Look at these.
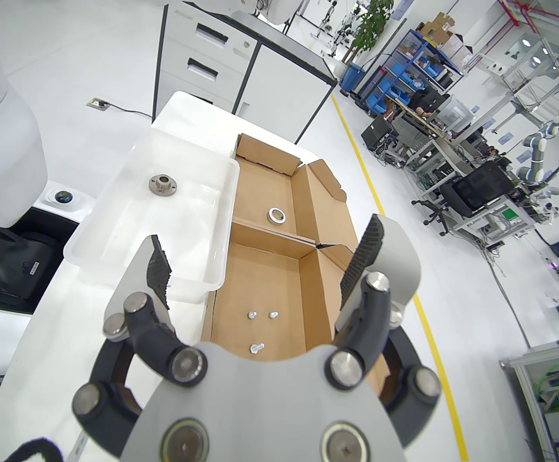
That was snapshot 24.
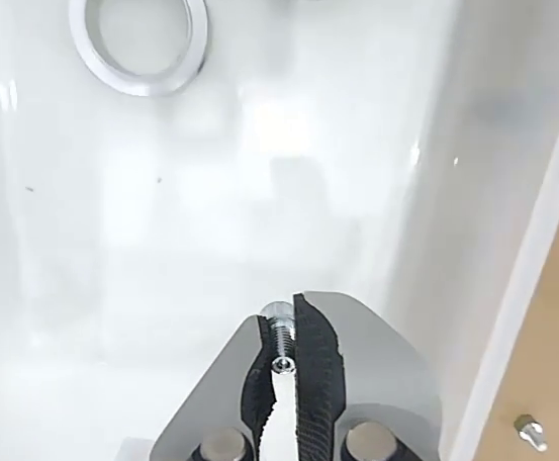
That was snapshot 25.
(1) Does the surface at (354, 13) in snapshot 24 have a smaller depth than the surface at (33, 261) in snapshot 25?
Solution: no
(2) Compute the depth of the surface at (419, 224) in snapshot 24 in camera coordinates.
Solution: 279 cm
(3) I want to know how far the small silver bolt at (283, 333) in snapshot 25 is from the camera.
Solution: 13 cm
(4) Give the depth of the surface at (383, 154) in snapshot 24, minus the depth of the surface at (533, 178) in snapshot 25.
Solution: 355 cm
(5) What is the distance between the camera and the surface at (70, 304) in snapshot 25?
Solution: 24 cm
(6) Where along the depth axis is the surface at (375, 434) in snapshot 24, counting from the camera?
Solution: 5 cm
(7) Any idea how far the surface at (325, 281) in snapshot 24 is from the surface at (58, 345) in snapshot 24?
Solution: 43 cm
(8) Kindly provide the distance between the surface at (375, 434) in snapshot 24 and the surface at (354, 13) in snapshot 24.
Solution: 731 cm
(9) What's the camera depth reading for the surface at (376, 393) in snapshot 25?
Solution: 9 cm
